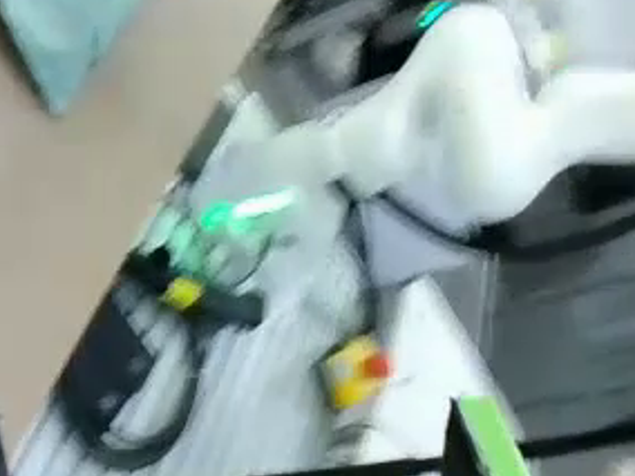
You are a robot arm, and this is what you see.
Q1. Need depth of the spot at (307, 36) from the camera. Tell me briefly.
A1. The distance from the camera to the spot at (307, 36) is 254.2 cm.

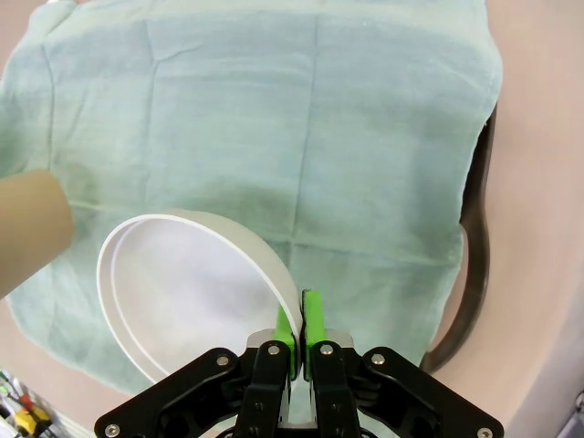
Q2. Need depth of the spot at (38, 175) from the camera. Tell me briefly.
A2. The distance from the camera to the spot at (38, 175) is 19.0 cm.

